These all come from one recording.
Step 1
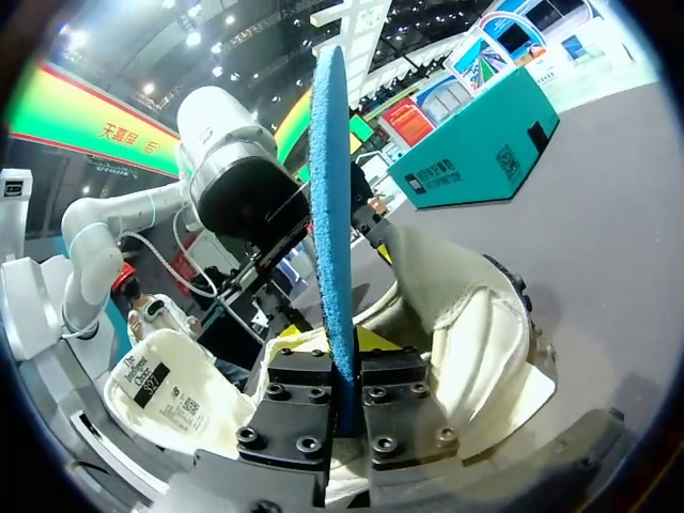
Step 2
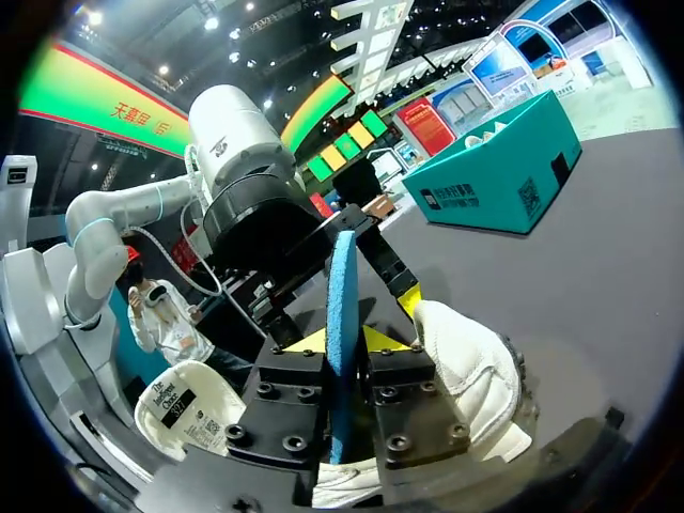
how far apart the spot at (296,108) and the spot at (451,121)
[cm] 527.8 centimeters
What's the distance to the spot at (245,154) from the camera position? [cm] 18.4 centimeters
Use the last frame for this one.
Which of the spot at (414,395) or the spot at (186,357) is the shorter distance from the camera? the spot at (414,395)
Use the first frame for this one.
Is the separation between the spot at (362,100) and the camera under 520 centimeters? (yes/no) no
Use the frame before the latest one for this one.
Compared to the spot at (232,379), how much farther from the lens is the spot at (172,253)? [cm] 385.8 centimeters
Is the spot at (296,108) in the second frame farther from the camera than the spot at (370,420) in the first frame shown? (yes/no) yes
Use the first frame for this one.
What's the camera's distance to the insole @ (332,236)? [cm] 7.2 centimeters
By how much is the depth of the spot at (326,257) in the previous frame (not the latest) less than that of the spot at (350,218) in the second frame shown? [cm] 10.2 centimeters
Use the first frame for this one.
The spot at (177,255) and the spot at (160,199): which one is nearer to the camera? the spot at (160,199)
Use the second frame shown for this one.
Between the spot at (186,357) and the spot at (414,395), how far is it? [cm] 153.2 centimeters
